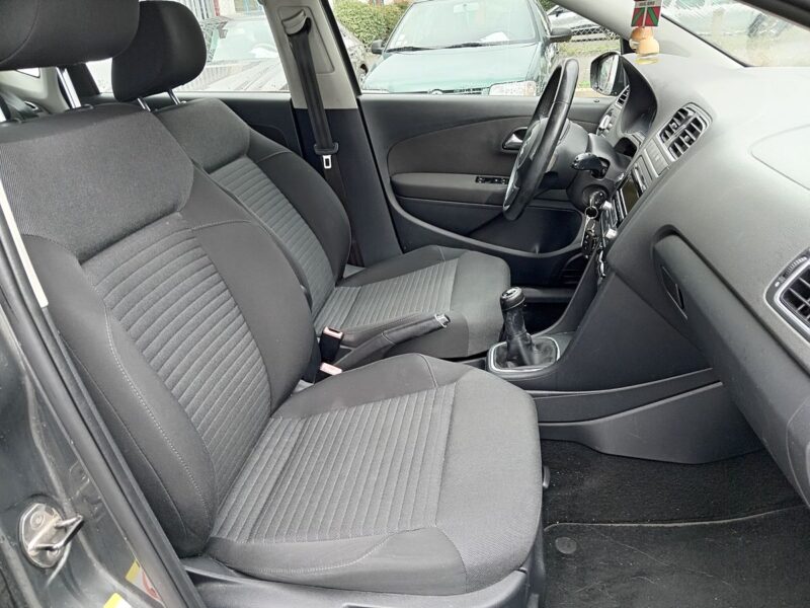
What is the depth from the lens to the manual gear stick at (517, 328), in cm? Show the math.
Edges: (506, 289), (525, 366)
Physical size across the line of sight ~ 15.7 cm
Size in pixels = sqrt((525 - 506)**2 + (366 - 289)**2) = 79 px
Focal length ~ 580 px
Distance = focal length * physical size / size in pixels = 580 * 15.7 / 79 = 115.3 cm
